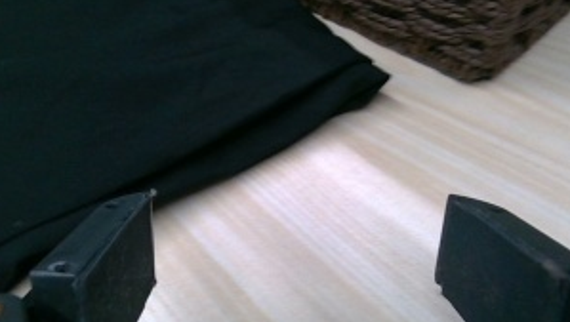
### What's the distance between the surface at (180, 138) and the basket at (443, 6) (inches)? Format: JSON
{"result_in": 4.9}

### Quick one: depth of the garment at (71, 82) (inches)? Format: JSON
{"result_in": 6.7}

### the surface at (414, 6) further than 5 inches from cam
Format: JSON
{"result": true}

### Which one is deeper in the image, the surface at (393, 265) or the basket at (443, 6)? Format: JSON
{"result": "basket at (443, 6)"}

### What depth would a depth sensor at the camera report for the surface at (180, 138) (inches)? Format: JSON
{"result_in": 6.2}

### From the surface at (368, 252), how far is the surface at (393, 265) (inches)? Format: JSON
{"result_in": 0.4}

